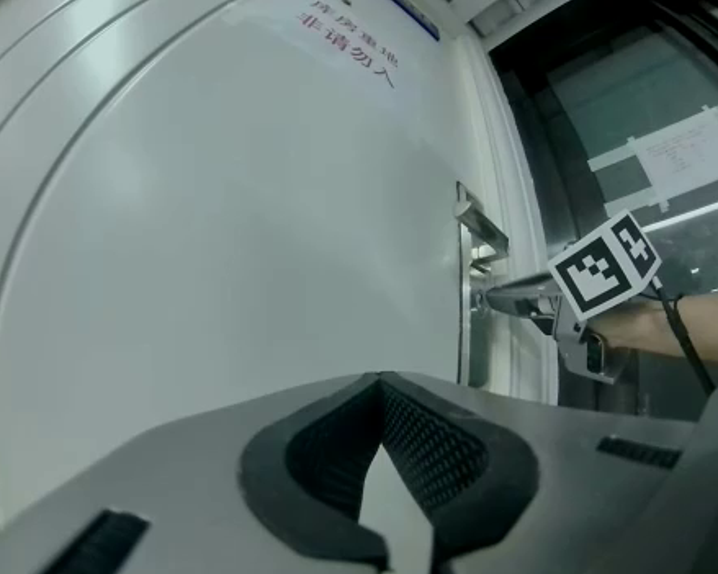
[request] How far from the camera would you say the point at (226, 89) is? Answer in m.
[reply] 0.177 metres.
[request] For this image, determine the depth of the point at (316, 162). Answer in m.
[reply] 0.225 metres.
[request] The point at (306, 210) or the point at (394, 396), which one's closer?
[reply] The point at (394, 396).
